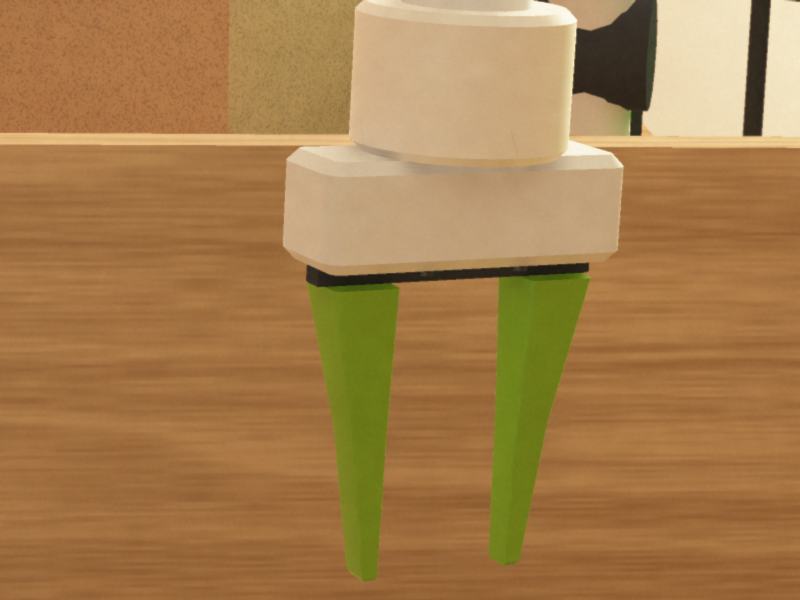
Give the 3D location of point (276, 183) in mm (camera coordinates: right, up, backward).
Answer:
(-47, 45, -998)

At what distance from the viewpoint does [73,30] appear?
1327 millimetres

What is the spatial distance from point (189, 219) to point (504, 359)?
18.7 centimetres

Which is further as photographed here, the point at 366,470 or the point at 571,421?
the point at 571,421

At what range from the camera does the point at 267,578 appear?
1.04 meters

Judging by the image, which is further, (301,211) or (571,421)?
(571,421)

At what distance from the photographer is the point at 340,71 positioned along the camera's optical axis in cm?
136.3

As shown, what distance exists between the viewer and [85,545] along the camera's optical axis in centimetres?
103.1

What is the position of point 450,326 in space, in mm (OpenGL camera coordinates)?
(20, -10, -1021)

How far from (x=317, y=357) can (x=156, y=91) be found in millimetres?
326

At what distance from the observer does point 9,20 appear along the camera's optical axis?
1.35 metres

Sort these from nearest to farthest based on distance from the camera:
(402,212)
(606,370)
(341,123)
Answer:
(402,212) < (606,370) < (341,123)

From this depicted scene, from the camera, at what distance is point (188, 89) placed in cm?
129.5

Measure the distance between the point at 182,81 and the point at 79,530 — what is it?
334 mm

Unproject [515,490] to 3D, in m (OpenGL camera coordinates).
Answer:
(0.038, -0.063, -0.862)

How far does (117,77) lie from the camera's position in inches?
51.89

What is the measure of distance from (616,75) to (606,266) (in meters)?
0.21

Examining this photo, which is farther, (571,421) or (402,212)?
(571,421)

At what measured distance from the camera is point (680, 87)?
513.3cm

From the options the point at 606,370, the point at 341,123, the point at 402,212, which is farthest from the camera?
the point at 341,123

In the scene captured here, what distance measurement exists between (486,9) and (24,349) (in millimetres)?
287

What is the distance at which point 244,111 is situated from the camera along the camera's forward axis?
1.30 meters

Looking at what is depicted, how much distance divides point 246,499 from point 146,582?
52 mm
